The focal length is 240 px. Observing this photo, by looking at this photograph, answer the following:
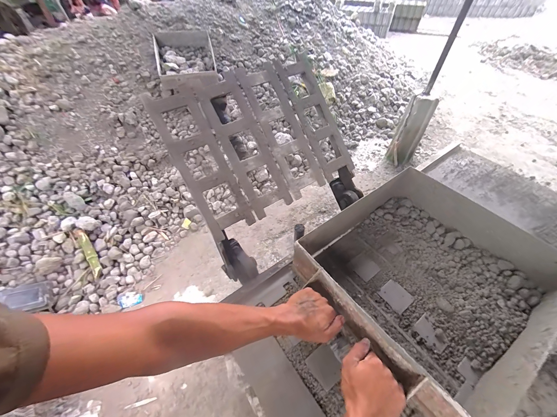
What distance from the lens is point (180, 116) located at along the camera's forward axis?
2153 mm

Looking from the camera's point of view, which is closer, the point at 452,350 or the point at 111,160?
the point at 452,350

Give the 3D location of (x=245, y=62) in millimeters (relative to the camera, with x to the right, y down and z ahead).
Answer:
(-341, -1528, 2522)

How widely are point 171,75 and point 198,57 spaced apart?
377 mm

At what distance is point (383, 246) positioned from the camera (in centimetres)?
72.6

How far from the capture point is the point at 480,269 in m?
0.654

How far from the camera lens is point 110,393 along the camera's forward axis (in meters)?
1.212

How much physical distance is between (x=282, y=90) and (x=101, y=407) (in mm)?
1659

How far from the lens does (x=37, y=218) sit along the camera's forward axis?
1.687 metres

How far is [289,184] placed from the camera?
0.691 m

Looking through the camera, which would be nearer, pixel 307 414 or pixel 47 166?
pixel 307 414

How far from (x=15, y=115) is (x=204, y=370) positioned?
242.9 centimetres

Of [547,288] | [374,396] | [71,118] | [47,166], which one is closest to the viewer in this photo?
[374,396]

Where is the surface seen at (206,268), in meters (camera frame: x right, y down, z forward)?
(-0.490, 0.410, 1.641)

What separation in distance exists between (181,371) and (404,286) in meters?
1.215

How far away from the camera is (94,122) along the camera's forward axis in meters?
2.054

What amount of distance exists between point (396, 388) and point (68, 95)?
2.942 meters

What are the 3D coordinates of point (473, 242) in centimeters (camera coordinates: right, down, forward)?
(58.0, 10.2, 72.0)

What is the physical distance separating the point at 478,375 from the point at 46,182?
253.3 cm

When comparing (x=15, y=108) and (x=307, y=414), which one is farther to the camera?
(x=15, y=108)

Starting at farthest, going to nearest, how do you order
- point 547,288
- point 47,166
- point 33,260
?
point 47,166, point 33,260, point 547,288

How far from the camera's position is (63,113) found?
2.031m

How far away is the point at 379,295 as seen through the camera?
0.637 metres
